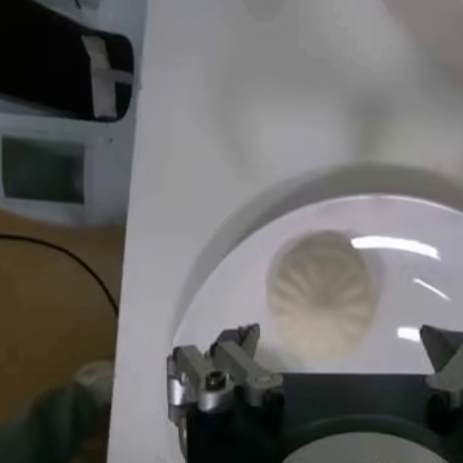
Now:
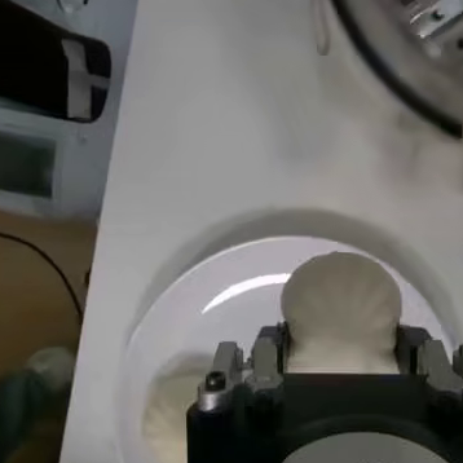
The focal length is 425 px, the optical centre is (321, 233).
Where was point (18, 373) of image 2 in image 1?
[66, 387]
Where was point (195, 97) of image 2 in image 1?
[227, 42]
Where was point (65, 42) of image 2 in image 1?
[85, 38]
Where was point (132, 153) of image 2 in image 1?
[158, 116]
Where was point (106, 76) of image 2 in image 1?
[130, 72]
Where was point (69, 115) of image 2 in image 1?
[95, 115]
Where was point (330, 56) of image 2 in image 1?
out of view
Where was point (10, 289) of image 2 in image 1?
[53, 302]
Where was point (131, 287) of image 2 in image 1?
[169, 275]
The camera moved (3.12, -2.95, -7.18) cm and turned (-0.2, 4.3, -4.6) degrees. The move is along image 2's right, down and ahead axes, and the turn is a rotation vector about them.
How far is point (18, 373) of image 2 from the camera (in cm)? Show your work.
Same point in image 1: (66, 387)
Lens distortion: small
With the camera's turn undone = (66, 387) rotated by (0.2, -4.3, 4.6) degrees = (9, 370)
Parallax in x = 9 − 18 = -9 px, too small to triangulate
Estimated depth ≈ 103.6 cm
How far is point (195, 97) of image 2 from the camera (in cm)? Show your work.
Same point in image 1: (227, 42)
Lens distortion: small
With the camera's turn undone = (227, 42) rotated by (0.2, -4.3, 4.6) degrees = (209, 28)
Parallax in y = 28 − 97 = -69 px
Pixels from centre = 28 − 233 = -205 px
Depth = (focal length × move down − pixels from centre × move ahead) / parallax = (425 × (-2.95) − (-205) × (-7.18)) / (-69) = (-1253.75 − 1471.9) / (-69) = -2725.65 / (-69) = 39.5 cm
